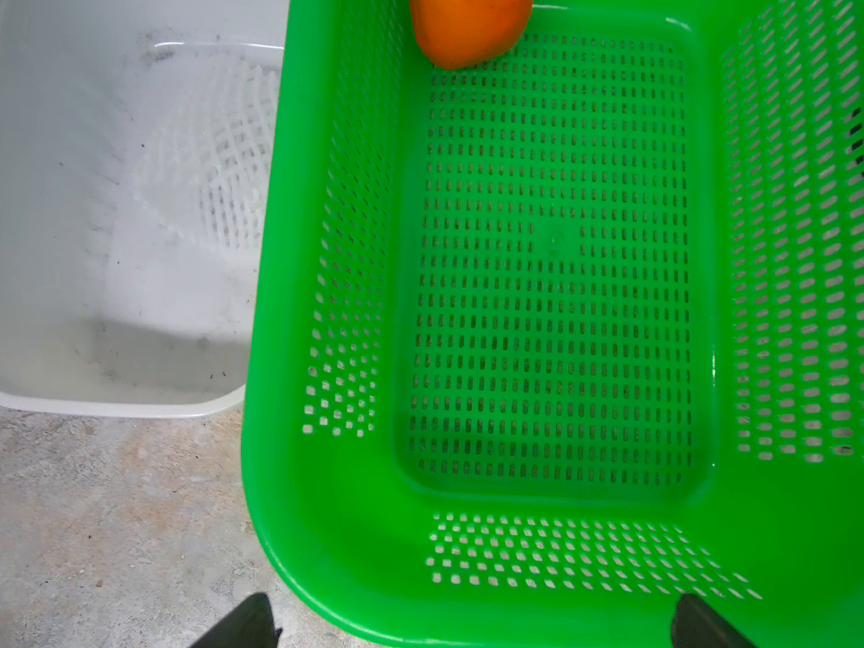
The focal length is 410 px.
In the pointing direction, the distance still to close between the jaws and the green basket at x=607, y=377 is 158 mm.
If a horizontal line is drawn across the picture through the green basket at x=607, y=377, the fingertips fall below it.
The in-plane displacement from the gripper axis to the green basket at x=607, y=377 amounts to 82 mm right and 20 mm down.
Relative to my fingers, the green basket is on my right.
